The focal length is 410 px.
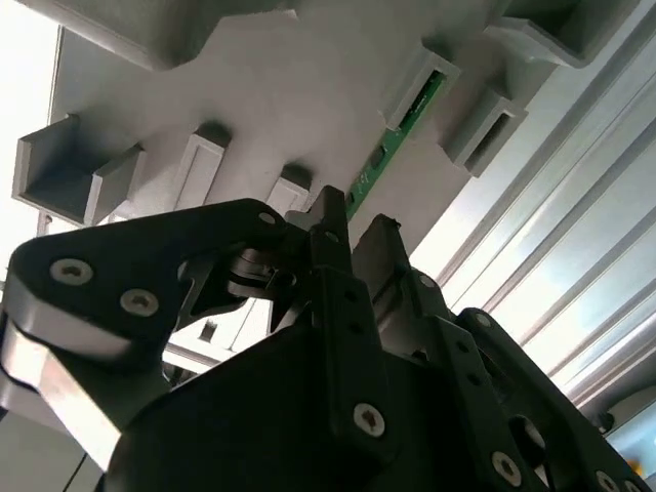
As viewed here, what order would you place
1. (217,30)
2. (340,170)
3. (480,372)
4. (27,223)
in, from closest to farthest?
(480,372)
(217,30)
(340,170)
(27,223)

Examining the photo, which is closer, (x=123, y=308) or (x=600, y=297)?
(x=123, y=308)

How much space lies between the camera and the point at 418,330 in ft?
0.339

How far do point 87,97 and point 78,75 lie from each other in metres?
0.011

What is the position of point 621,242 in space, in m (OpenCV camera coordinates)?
(0.175, 0.000, 0.238)

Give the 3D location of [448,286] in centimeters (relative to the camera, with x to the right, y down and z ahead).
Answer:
(7.9, 2.8, 26.1)

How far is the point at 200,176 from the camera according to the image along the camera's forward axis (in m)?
0.211

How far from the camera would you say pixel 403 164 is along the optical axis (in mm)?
212

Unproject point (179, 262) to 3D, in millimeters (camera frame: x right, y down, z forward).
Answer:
(-31, 4, 86)

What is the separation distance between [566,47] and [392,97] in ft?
0.237

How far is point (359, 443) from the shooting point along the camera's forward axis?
2.40 inches

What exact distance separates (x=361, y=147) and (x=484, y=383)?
0.482ft

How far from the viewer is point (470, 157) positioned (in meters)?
0.192

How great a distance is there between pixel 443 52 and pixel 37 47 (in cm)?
19.5

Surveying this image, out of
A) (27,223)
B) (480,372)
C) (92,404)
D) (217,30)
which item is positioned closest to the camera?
(92,404)

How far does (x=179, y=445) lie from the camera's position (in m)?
0.057

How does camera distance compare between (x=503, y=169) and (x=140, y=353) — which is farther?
(x=503, y=169)

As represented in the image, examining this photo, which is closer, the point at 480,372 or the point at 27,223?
the point at 480,372

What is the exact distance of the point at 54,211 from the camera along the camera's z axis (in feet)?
0.630

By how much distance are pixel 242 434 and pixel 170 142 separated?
183 millimetres

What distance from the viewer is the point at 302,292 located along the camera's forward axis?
4.13 inches

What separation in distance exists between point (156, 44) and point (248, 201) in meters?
0.059

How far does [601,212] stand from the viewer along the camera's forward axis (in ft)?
0.749
